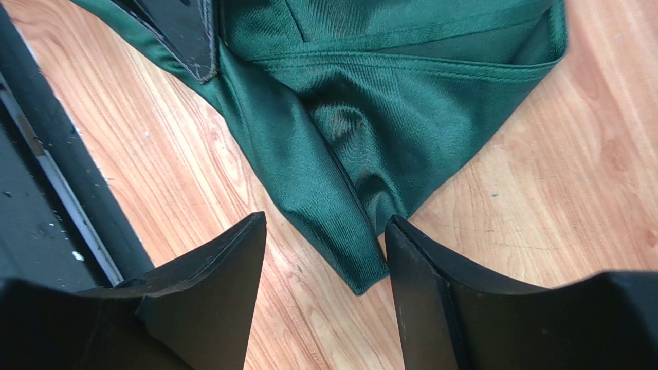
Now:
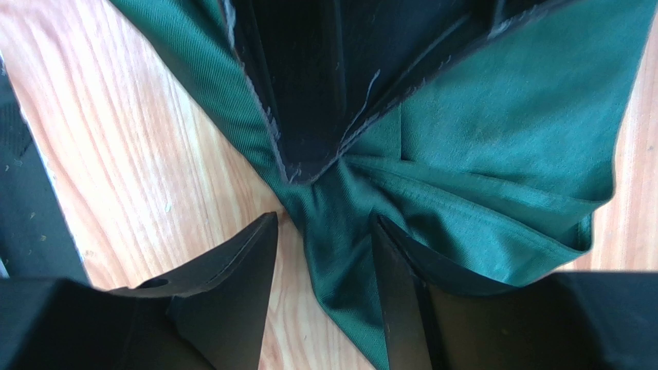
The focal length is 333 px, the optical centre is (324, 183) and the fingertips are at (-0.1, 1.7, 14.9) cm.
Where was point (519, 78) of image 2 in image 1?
out of view
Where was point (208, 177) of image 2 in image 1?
[165, 102]
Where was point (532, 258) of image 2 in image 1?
[479, 93]
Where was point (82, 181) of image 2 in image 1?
[95, 130]
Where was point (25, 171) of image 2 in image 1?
[76, 142]
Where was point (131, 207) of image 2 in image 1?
[125, 140]
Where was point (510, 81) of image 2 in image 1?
out of view
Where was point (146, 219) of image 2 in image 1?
[136, 146]
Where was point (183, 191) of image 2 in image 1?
[153, 119]
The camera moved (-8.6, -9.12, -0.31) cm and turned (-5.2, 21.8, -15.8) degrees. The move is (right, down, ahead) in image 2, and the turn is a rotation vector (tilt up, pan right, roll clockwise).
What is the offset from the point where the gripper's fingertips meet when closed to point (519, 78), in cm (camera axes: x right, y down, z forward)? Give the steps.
Same point in image 1: out of view, so can't triangulate
Depth ≈ 16.6 cm
Right of the camera = (x − centre x) × depth ÷ focal length = (519 − 324) × 16.6 ÷ 333 = 9.7 cm
Down from the camera = (y − centre y) × depth ÷ focal length = (78 − 183) × 16.6 ÷ 333 = -5.2 cm
Offset = (right, down, depth) − fingertips = (9.7, -5.2, 16.6) − (-0.1, 1.7, 14.9) = (9.8, -6.9, 1.7) cm
Would closing now pinch that exact spot? no
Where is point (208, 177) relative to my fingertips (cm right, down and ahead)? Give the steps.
Same point in image 1: (165, 102)
Lens distortion: small
Corrected for the turn = (165, 102) rotated by (5.2, -21.8, 15.8) degrees = (2, -39)
Disparity in y = -39 − 177 = -216 px
Pixels from centre = -39 − 183 = -222 px
Depth = (focal length × move down − pixels from centre × move ahead) ÷ disparity = (333 × (-9.12) − (-222) × (-0.31)) ÷ (-216) = (-3036.96 − 68.82) ÷ (-216) = -3105.78 ÷ (-216) = 14.4 cm
Right of the camera = (x − centre x) × depth ÷ focal length = (208 − 324) × 14.4 ÷ 333 = -5.0 cm
Down from the camera = (y − centre y) × depth ÷ focal length = (177 − 183) × 14.4 ÷ 333 = -0.3 cm
Offset = (right, down, depth) − fingertips = (-5.0, -0.3, 14.4) − (-0.1, 1.7, 14.9) = (-4.9, -2.0, -0.5) cm
Would closing now pinch that exact spot? maybe
